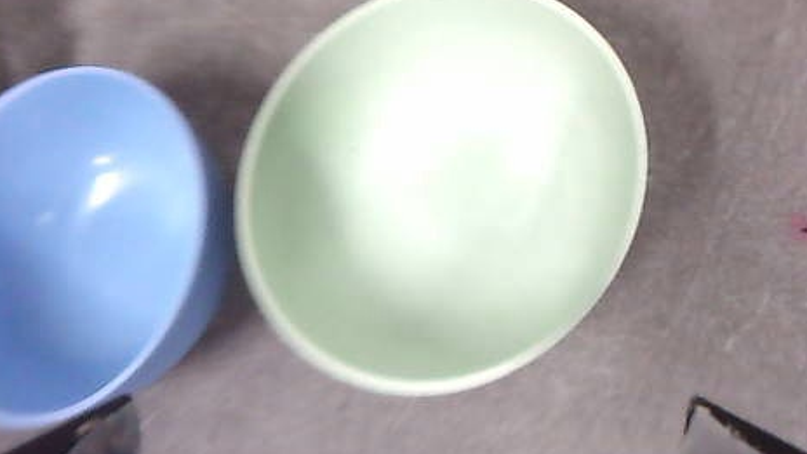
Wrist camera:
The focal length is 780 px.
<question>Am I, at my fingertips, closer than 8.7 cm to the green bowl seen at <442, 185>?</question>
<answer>No</answer>
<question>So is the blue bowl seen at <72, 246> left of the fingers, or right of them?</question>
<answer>left</answer>
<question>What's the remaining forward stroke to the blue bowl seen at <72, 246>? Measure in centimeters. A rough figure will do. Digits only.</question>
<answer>22</answer>
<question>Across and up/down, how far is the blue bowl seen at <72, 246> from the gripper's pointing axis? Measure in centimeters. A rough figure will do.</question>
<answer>15 to the left / 5 down</answer>
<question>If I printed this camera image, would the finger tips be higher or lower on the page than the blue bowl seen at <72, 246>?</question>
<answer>Lower</answer>
